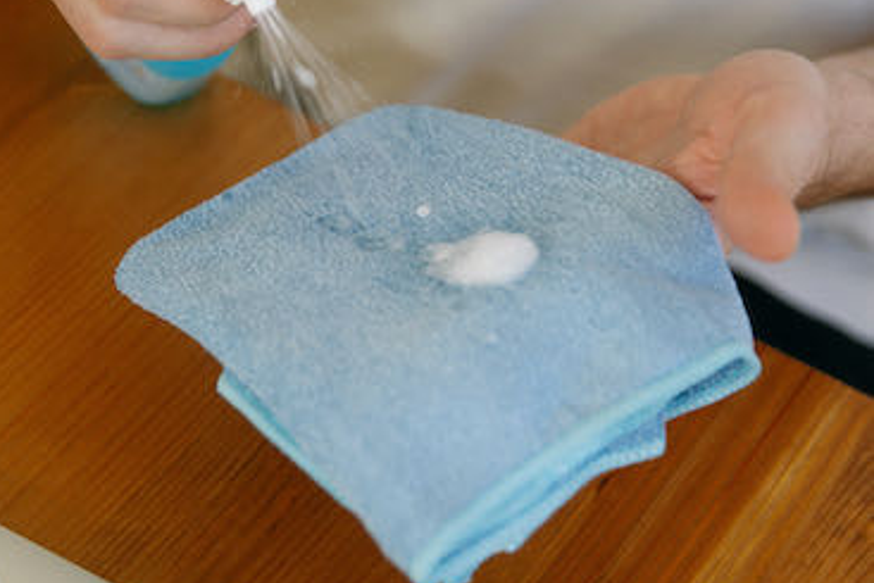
depth of the blue microfiber cloth
Measure in millimeters. -> In camera coordinates, the blue microfiber cloth has a depth of 628 millimeters.
Of the two, the spot at pixel (127, 503) and the spot at pixel (487, 512), which is closest to the camera? -> Between the spot at pixel (127, 503) and the spot at pixel (487, 512), the one that comes first in depth is the spot at pixel (487, 512).
At what distance from the camera does the spot at pixel (253, 322) appear? Measure in millimeters. -> The estimated depth of the spot at pixel (253, 322) from the camera is 651 millimeters.
